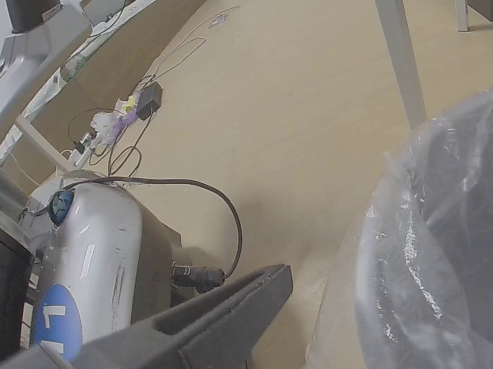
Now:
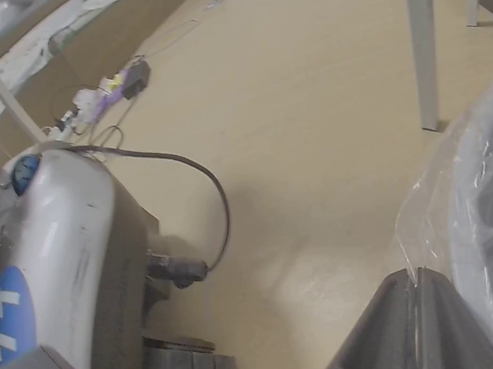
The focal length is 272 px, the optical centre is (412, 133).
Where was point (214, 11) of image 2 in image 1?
[219, 28]
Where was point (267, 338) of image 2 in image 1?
[279, 335]
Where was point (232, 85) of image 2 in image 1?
[239, 103]
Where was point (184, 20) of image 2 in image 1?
[190, 38]
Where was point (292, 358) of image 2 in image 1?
[300, 351]
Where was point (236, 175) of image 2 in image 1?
[246, 190]
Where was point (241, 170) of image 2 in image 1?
[251, 185]
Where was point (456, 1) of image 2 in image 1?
[450, 5]
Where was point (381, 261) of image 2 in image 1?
hidden
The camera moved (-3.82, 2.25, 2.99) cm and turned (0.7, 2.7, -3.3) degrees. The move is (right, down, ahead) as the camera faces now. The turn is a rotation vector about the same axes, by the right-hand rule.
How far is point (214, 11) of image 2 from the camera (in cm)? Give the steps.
In image 1: (219, 28)
Lens distortion: too large to triangulate
Depth ≈ 115.7 cm
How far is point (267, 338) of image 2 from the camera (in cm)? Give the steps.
In image 1: (279, 335)
Lens distortion: too large to triangulate
Depth ≈ 24.9 cm
